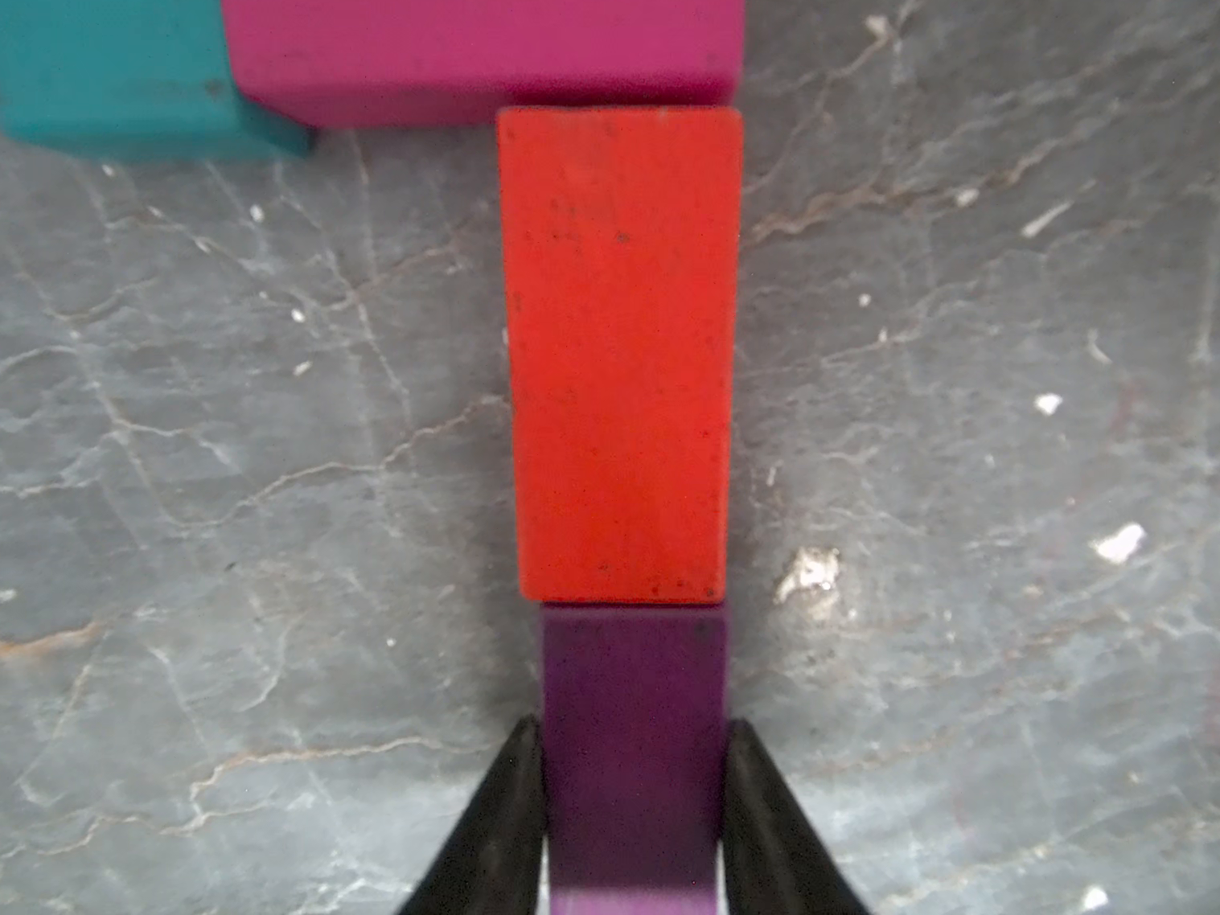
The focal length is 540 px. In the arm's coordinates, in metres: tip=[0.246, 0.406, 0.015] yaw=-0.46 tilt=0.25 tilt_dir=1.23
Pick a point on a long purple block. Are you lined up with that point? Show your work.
Long purple block: pixel (633, 715)
Spot straight below the gripper: (648, 742)
Gap right in the image ~ -0.003 m
Gap up in the image ~ 0.014 m
Image right, in the arm's axes = (cos(yaw), sin(yaw)) = (cos(-0.46), sin(-0.46)) = (0.896, -0.444)
Image up, in the arm's axes = (-sin(yaw), cos(yaw)) = (0.444, 0.896)
Move = gap right * image right + gap up * image up = -0.003 * (0.896, -0.444) + 0.014 * (0.444, 0.896) = (0.004, 0.014) m
New position = tip + move = (0.246, 0.406) + (0.004, 0.014) = (0.250, 0.420) m
Distance to move = sqrt(0.004**2 + 0.014**2) = 0.015 m
Lined up (within 0.02 m)? 0.015 < 0.02, so yes
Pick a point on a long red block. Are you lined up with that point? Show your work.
Long red block: pixel (649, 424)
Spot straight below the gripper: (648, 742)
Gap right in the image ~ -0.001 m
Gap up in the image ~ 0.055 m
Image right, in the arm's axes = (cos(yaw), sin(yaw)) = (cos(-0.46), sin(-0.46)) = (0.896, -0.444)
Image up, in the arm's axes = (-sin(yaw), cos(yaw)) = (0.444, 0.896)
Move = gap right * image right + gap up * image up = -0.001 * (0.896, -0.444) + 0.055 * (0.444, 0.896) = (0.024, 0.050) m
New position = tip + move = (0.246, 0.406) + (0.024, 0.050) = (0.270, 0.456) m
Distance to move = sqrt(0.024**2 + 0.050**2) = 0.055 m
Lined up (within 0.02 m)? 0.055 >= 0.02, so no
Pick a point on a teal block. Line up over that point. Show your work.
Teal block: pixel (102, 48)
Spot straight below the gripper: (648, 742)
Gap right in the image ~ -0.066 m
Gap up in the image ~ 0.098 m
Image right, in the arm's axes = (cos(yaw), sin(yaw)) = (cos(-0.46), sin(-0.46)) = (0.896, -0.444)
Image up, in the arm's axes = (-sin(yaw), cos(yaw)) = (0.444, 0.896)
Move = gap right * image right + gap up * image up = -0.066 * (0.896, -0.444) + 0.098 * (0.444, 0.896) = (-0.016, 0.117) m
New position = tip + move = (0.246, 0.406) + (-0.016, 0.117) = (0.230, 0.523) m
Distance to move = sqrt((-0.016)**2 + 0.117**2) = 0.118 m
Lined up already (within 0.02 m)? 0.118 >= 0.02, so no
